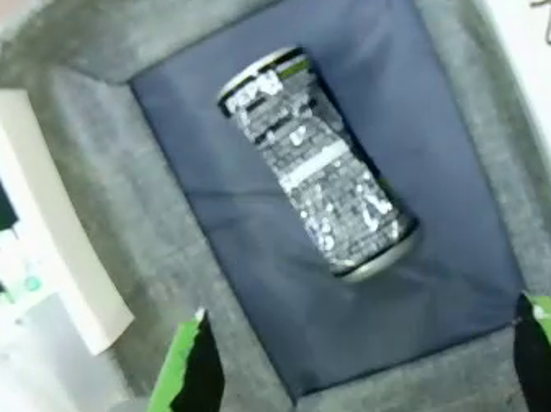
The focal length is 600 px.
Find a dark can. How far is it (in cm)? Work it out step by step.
Location: (278, 100)
Opposite edges: (252, 64), (386, 266)
Apparent span = sqrt((386 - 252)^2 + (266 - 64)^2) = 242 px
Physical span ≈ 11.5 cm
Distance from the camera = focal length * physical span / apparent span = 600 * 11.5 / 242 = 28.5 cm
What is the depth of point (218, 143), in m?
0.323
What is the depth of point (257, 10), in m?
0.302
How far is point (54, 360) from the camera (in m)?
0.399
